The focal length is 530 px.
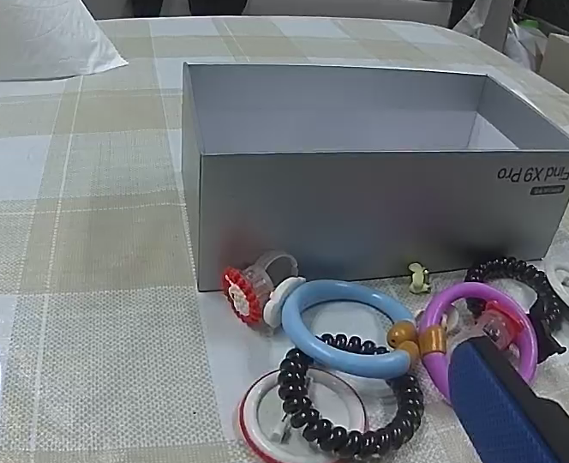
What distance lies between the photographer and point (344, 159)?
19.3 cm

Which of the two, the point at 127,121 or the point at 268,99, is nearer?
the point at 268,99

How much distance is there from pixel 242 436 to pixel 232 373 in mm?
27

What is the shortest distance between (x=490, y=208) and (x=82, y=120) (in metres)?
0.258

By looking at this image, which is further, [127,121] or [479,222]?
[127,121]

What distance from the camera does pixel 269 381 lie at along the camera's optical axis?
17.8 cm

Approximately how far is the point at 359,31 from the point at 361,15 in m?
0.815

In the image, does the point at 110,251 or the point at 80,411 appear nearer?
the point at 80,411

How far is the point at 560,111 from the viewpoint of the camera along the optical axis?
450 millimetres

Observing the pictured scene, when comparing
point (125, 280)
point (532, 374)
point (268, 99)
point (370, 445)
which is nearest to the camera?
point (370, 445)

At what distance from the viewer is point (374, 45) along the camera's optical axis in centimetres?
53.9

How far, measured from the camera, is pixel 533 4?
6.452 feet

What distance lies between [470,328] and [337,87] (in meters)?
0.145

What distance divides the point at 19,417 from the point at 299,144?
20.4cm

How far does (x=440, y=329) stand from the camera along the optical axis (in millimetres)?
186

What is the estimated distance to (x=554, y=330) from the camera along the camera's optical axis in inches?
8.47

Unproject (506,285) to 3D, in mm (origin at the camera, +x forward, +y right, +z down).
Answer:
(238, 107, 27)

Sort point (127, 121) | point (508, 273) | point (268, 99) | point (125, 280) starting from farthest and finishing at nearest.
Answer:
point (127, 121) → point (268, 99) → point (508, 273) → point (125, 280)

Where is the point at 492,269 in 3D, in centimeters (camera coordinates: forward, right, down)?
(23.8, 9.9, 1.9)

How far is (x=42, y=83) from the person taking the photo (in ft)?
1.229

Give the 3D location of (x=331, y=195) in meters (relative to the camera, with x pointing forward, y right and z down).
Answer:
(0.202, 0.018, -0.013)

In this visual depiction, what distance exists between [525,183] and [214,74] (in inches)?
6.34

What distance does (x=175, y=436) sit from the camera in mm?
157
